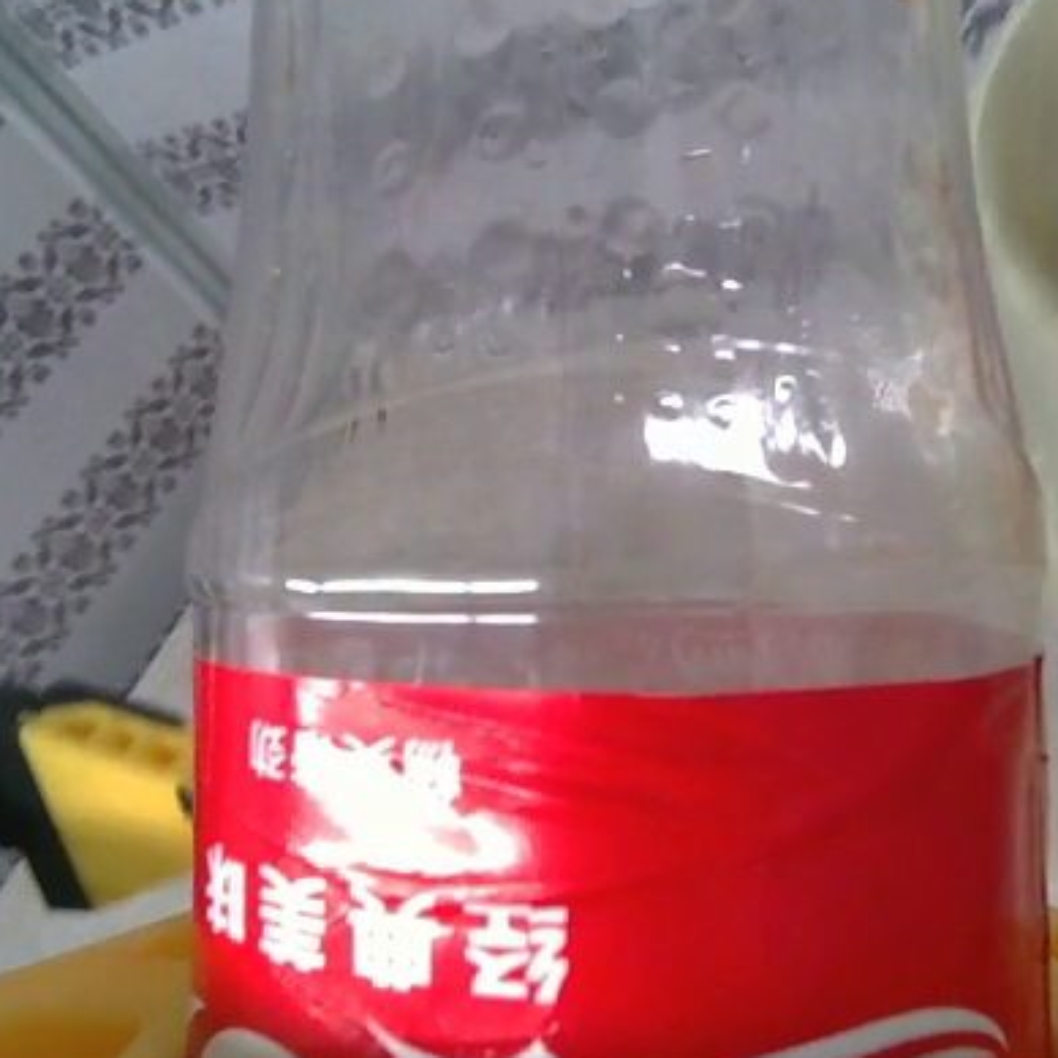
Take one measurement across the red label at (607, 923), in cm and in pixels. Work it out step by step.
Real span ≈ 5.2 cm
Edge pixels: (202, 923), (1043, 923)
Apparent span = 1043 - 202 = 841 px
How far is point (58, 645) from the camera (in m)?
0.816
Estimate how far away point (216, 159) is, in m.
0.782
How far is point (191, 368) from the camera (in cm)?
89.3
